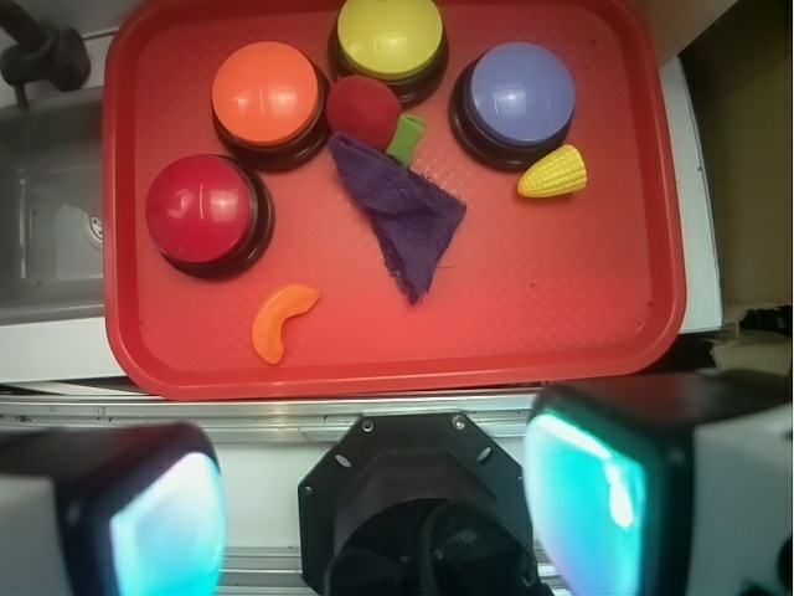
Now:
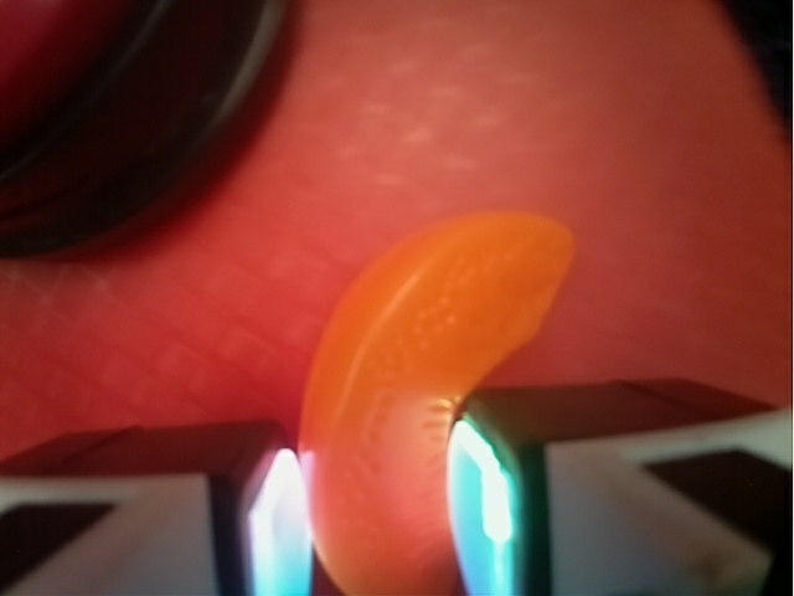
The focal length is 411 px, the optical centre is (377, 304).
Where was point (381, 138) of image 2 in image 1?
[282, 261]
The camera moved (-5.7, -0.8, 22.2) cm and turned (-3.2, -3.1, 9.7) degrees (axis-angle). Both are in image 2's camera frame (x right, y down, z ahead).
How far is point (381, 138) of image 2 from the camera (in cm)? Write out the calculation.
In image 1: (282, 261)
Lens distortion: small
With the camera's turn undone = (282, 261) rotated by (3.2, 3.1, -9.7) degrees = (297, 253)
Parallax in y = 253 − 138 = 115 px
Pixels from centre = 253 − 304 = -51 px
Depth = (focal length × move down − pixels from centre × move ahead) ÷ parallax = (411 × (-0.8) − (-51) × 22.2) ÷ 115 = (-328.8 − (-1132.2)) ÷ 115 = 803.4 ÷ 115 = 7.0 cm
